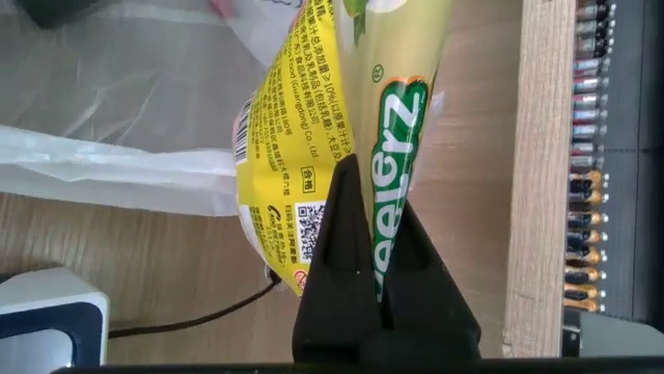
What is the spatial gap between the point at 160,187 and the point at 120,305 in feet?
0.376

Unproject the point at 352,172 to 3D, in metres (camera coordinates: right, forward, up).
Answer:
(0.006, 0.099, 0.004)

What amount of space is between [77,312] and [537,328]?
23.2 centimetres

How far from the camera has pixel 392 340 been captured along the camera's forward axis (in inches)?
2.45

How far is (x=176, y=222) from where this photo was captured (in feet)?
0.910

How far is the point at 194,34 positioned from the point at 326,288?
0.910ft

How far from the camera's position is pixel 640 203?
1.579 metres

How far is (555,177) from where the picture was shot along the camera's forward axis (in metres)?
0.177

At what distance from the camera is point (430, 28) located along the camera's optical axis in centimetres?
6.2

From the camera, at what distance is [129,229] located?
0.249m

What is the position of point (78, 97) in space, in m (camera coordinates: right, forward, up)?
(-0.162, 0.218, 0.057)

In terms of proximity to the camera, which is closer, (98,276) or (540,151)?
(540,151)

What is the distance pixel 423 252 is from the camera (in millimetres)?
79

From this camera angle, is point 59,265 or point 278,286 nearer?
point 59,265

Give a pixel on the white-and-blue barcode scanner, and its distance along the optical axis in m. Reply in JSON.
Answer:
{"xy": [43, 322], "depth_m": 0.159}

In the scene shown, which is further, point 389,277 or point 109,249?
point 109,249

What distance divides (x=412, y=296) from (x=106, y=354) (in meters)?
0.261

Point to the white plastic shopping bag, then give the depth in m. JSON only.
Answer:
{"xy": [104, 170], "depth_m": 0.170}

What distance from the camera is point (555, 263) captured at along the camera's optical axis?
0.173 meters

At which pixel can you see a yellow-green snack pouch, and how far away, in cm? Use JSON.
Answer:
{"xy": [301, 135], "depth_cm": 11.4}
